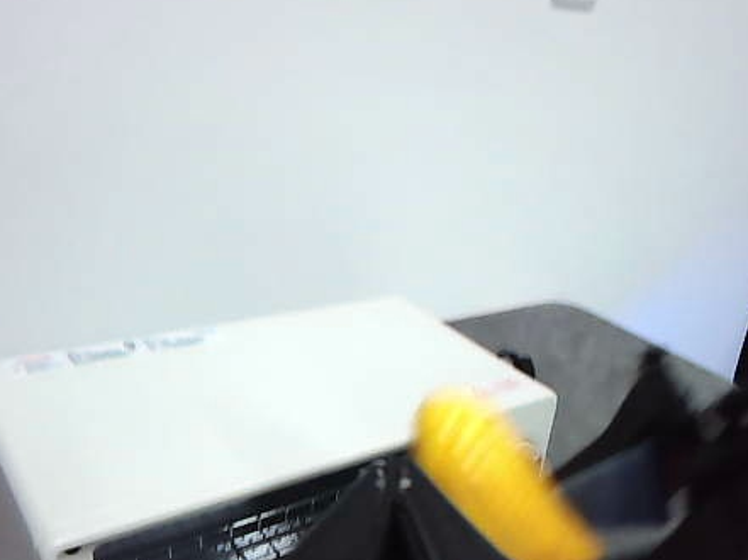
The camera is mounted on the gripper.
The corn at x=504, y=484: how far in front of the fingers, along the direction the hand points in inches?
approx. 4.7 inches
What's the sideways correction so the jaws line up with the corn at x=504, y=484 in inches?
1.4 inches right
